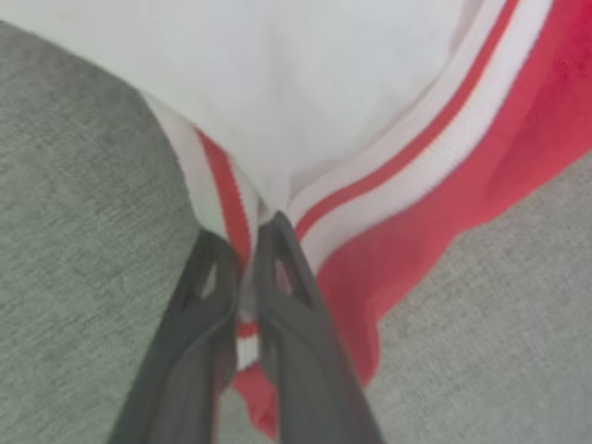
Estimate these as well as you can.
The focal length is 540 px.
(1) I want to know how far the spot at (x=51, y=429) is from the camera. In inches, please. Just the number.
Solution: 5.3
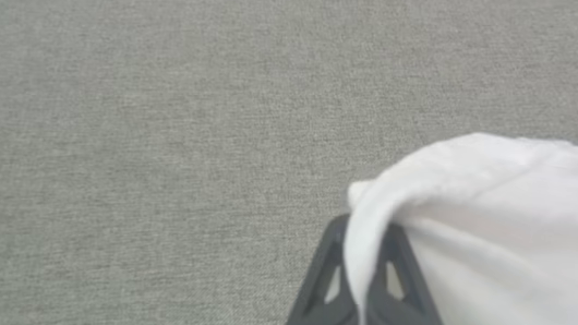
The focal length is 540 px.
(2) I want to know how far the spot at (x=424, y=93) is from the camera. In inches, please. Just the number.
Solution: 10.4
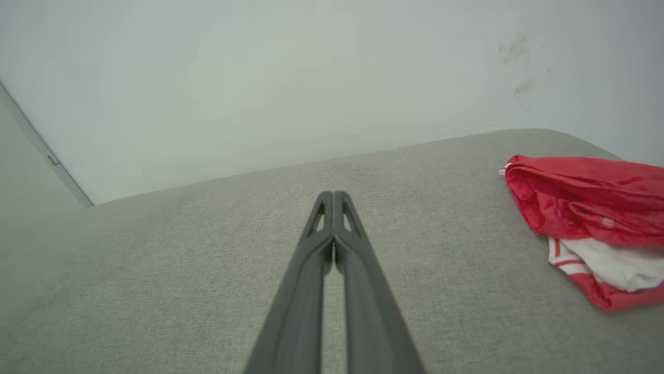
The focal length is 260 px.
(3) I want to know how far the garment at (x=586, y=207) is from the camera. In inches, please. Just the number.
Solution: 8.3
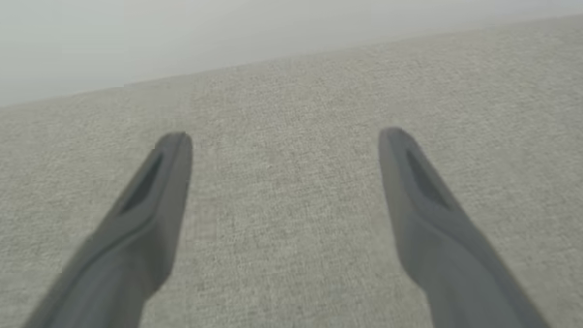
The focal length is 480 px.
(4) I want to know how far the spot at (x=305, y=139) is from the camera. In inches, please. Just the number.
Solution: 10.6
